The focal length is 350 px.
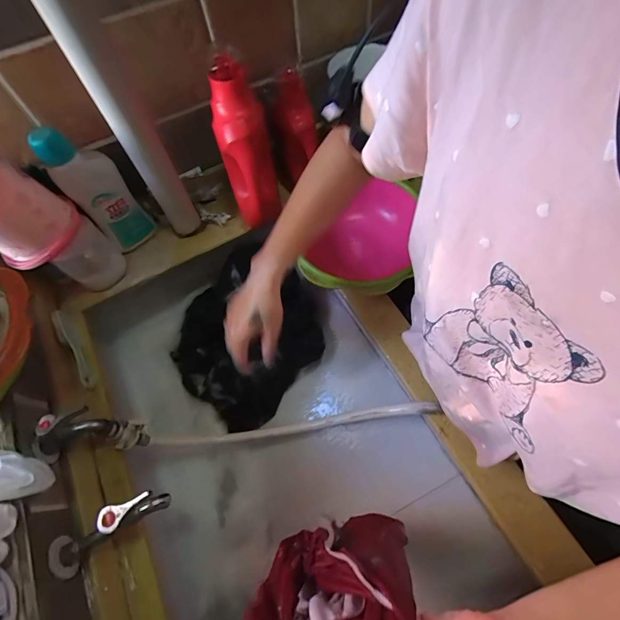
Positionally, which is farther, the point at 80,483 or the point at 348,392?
the point at 348,392

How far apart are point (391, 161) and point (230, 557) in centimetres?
68.5

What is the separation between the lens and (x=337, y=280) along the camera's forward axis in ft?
1.86

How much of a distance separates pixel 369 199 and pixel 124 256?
49.2cm

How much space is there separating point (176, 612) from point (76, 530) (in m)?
0.24

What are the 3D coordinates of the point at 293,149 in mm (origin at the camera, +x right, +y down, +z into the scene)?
(-32, -305, 659)

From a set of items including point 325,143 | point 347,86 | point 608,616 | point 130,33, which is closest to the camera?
point 608,616

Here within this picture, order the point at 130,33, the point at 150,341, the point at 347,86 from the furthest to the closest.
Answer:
the point at 150,341 > the point at 130,33 > the point at 347,86

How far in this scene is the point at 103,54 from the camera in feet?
1.89

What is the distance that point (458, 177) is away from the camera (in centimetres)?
25.4

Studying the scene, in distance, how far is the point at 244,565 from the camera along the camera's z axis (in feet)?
2.00

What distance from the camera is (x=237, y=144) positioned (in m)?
0.55

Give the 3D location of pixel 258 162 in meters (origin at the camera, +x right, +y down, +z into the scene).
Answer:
(-0.089, -0.256, 0.600)

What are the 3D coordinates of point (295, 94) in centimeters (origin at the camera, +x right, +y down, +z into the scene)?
(-2.4, -36.1, 57.8)

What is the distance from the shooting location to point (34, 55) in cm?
48.4

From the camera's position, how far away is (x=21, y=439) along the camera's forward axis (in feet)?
1.47

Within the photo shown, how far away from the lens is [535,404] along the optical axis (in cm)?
27.9

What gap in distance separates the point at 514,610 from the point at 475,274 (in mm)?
242

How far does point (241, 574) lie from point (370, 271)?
2.004 ft

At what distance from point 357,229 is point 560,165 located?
48.0 cm

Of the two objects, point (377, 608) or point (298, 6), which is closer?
point (377, 608)

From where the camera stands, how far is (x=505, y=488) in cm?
48.1

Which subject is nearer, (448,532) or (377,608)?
(377,608)
